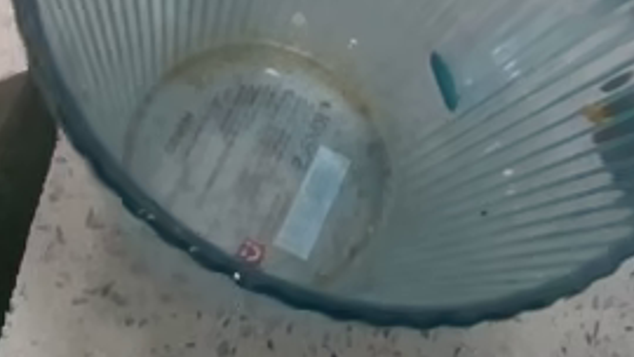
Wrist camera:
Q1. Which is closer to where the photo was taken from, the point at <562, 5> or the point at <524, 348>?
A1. point at <562, 5>

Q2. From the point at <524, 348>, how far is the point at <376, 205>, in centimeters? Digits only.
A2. 5.0

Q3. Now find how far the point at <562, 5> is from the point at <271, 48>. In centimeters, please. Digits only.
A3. 8.4

